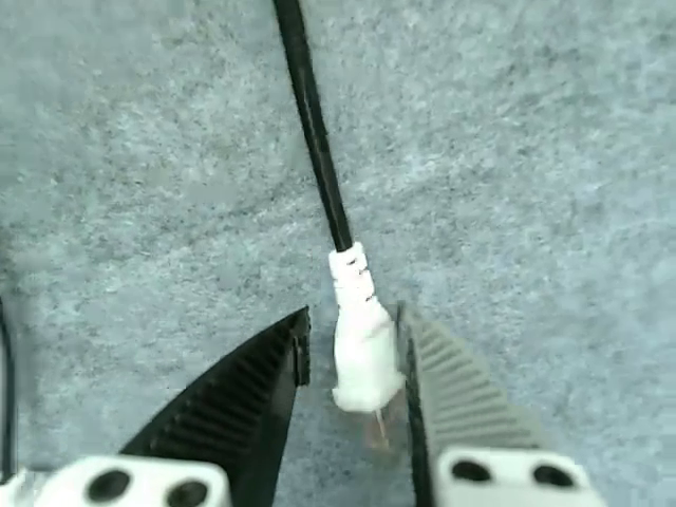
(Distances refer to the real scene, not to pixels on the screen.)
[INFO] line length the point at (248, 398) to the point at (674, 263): 103 mm
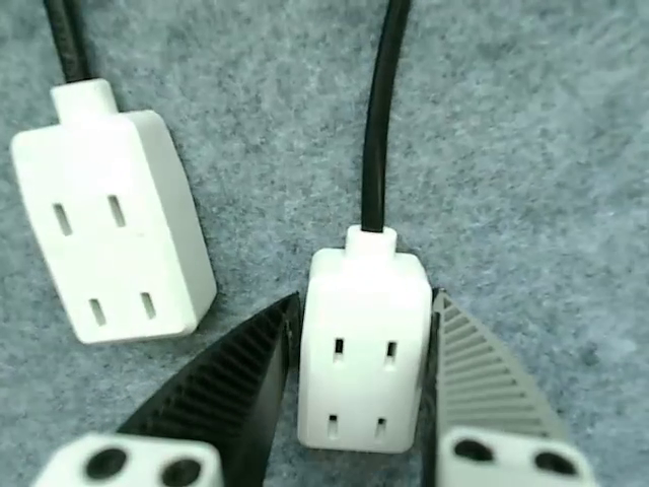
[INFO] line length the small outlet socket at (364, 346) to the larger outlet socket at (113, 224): 59 mm
